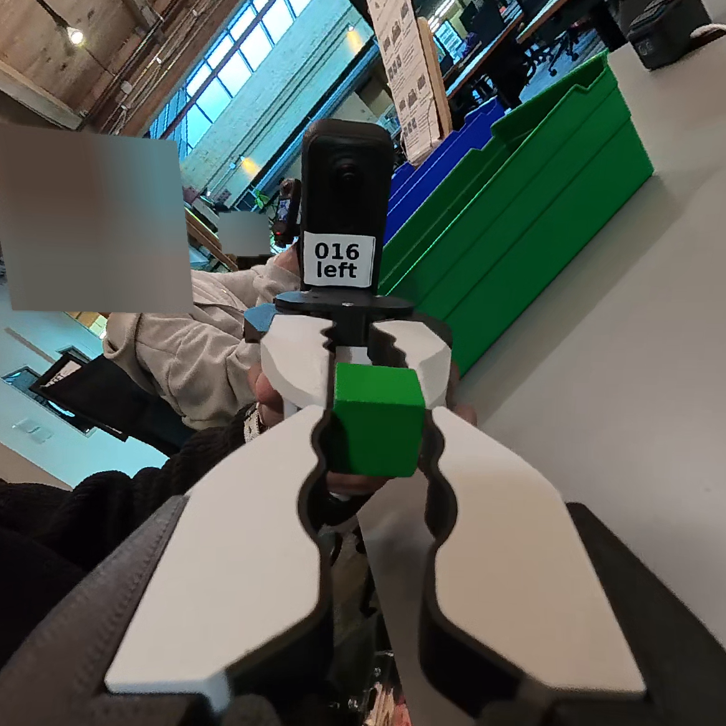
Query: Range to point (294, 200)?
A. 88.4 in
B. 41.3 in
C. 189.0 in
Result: B
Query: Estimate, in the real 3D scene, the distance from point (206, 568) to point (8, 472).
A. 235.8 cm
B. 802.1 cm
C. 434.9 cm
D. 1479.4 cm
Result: C
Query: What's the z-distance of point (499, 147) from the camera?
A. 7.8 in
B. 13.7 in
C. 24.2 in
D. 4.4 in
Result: C
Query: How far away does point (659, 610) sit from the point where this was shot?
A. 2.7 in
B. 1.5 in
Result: A
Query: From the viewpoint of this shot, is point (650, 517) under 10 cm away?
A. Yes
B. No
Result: B
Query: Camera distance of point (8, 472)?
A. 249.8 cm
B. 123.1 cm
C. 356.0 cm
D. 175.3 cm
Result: C
